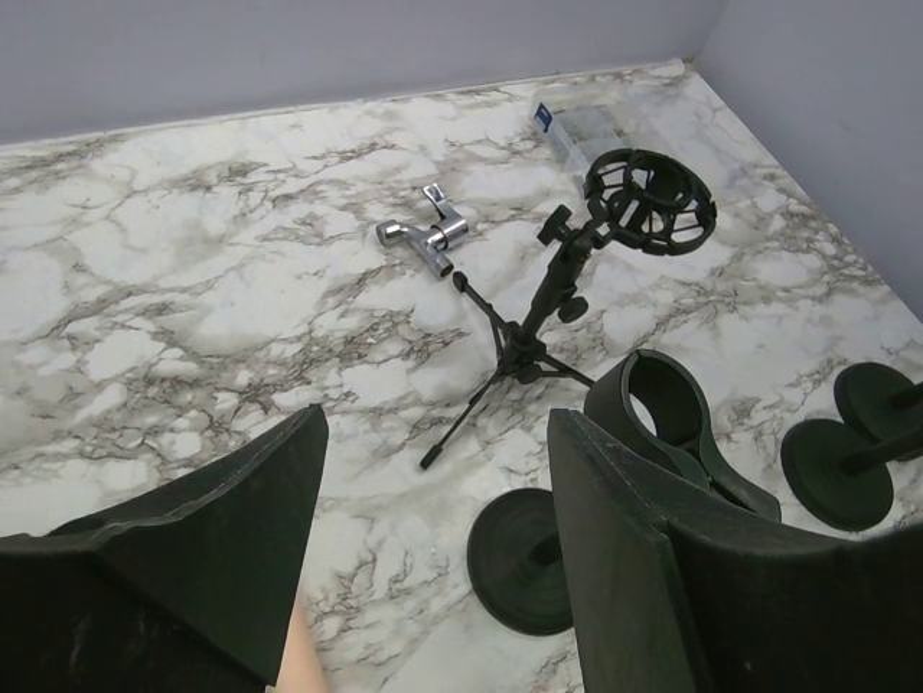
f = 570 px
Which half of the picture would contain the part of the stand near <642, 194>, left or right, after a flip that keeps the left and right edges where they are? right
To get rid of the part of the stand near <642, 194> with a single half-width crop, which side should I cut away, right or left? right
